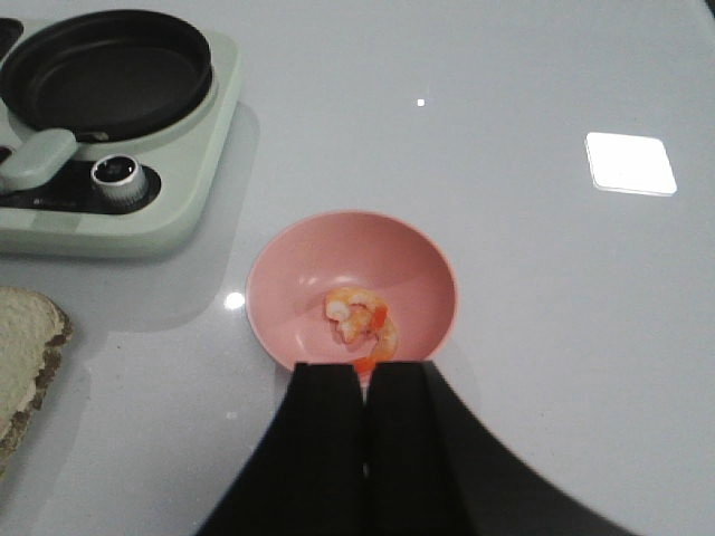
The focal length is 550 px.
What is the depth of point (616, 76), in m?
0.59
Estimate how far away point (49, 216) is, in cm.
37.7
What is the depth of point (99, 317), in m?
0.40
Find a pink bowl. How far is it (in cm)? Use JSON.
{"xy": [351, 248], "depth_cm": 39.6}
